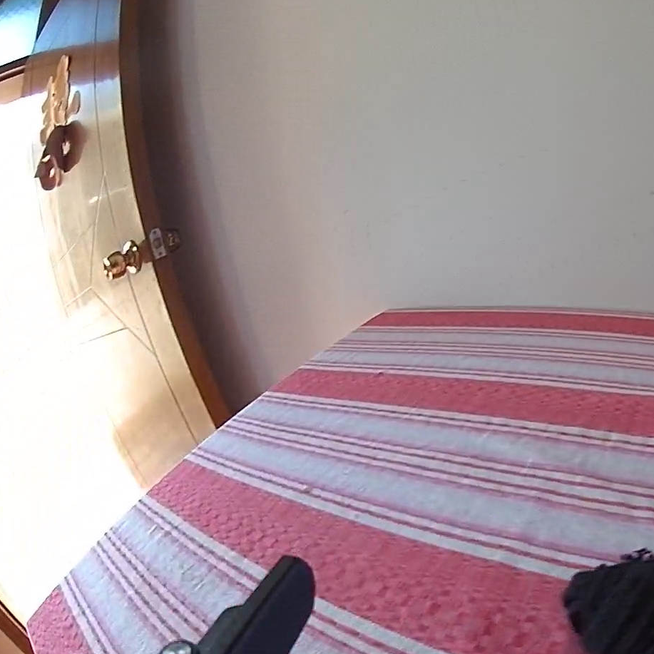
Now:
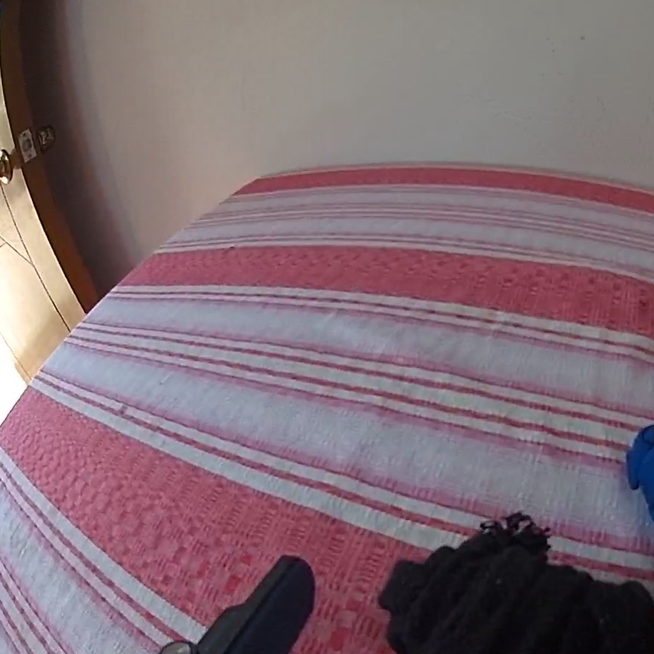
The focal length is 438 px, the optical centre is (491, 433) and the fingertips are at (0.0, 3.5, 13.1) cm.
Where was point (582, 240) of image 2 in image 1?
out of view
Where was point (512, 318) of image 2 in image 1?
[622, 437]
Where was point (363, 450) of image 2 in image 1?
[529, 525]
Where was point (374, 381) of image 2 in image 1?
[530, 480]
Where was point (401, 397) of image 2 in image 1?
[551, 491]
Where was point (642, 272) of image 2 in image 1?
out of view
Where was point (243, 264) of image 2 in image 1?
[396, 388]
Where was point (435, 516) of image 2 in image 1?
[584, 563]
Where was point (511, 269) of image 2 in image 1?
[618, 400]
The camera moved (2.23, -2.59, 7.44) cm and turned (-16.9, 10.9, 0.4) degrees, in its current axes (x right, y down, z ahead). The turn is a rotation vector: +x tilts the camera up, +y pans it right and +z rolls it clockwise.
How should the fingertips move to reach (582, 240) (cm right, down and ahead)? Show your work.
Same point in image 1: out of view, so can't triangulate
Depth ≈ 25.9 cm
Right of the camera ≈ 5.9 cm
Down from the camera ≈ -12.4 cm
From the fingertips = (right, down, depth) − fingertips = (5.9, -12.4, 25.9) − (0.0, 3.5, 13.1) = (5.9, -15.9, 12.8) cm
Between the fingers? no
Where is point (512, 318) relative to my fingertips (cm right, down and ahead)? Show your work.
Same point in image 1: (622, 437)
Lens distortion: too large to triangulate
Depth ≈ 20.4 cm
Right of the camera = (x − centre x) × depth / focal length = (512 − 491) × 20.4 / 438 = 1.0 cm
Down from the camera = (y − centre y) × depth / focal length = (318 − 433) × 20.4 / 438 = -5.4 cm
From the fingertips = (right, down, depth) − fingertips = (1.0, -5.4, 20.4) − (0.0, 3.5, 13.1) = (1.0, -8.9, 7.3) cm
Between the fingers? no
